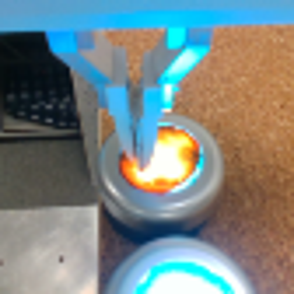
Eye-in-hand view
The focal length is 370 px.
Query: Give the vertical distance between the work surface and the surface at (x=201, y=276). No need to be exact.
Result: 40 millimetres
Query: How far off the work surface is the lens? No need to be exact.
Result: 199 millimetres
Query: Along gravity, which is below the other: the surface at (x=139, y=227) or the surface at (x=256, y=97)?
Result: The surface at (x=256, y=97)
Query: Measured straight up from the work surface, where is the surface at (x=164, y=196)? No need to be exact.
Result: 40 millimetres
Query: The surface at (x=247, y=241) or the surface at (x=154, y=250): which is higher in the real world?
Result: The surface at (x=154, y=250)
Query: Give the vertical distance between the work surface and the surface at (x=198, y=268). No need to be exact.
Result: 41 millimetres
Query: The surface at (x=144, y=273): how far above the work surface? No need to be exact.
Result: 39 millimetres
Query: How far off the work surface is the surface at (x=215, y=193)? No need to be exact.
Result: 36 millimetres
